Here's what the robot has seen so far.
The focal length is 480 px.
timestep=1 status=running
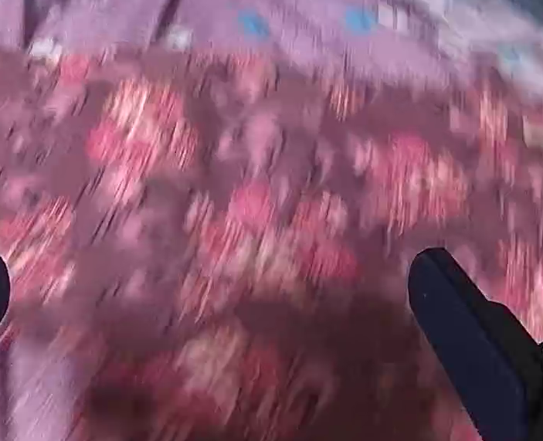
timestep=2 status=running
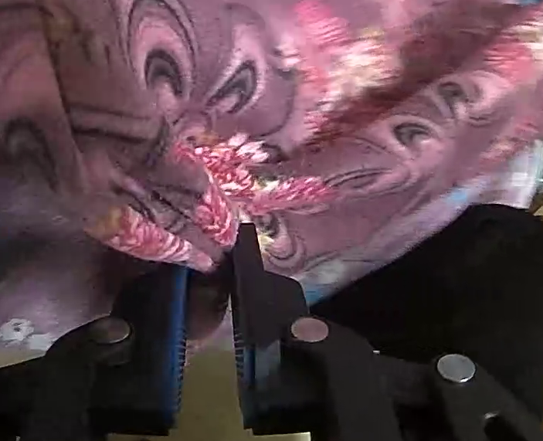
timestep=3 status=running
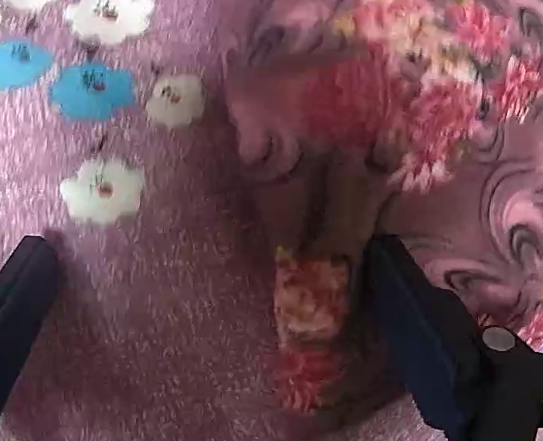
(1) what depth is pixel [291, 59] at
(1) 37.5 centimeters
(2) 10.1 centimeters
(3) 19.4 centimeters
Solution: 2
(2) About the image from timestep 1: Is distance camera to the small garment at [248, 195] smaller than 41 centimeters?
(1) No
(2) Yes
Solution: 2
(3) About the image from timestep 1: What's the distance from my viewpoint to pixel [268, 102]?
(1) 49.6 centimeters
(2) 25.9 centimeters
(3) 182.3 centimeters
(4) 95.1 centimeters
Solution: 2
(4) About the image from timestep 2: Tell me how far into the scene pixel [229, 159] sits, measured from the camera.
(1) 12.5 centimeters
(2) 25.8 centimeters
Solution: 1
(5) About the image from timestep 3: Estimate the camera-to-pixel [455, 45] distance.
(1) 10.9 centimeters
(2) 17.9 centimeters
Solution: 1
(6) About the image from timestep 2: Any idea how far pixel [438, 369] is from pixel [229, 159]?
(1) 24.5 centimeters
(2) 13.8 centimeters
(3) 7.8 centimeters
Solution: 3
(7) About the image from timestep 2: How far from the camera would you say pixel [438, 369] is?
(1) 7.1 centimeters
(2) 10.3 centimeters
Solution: 1
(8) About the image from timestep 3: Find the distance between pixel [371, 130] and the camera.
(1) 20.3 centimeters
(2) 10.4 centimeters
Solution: 2
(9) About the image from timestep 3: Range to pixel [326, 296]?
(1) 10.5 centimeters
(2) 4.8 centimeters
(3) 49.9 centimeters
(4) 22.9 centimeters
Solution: 1
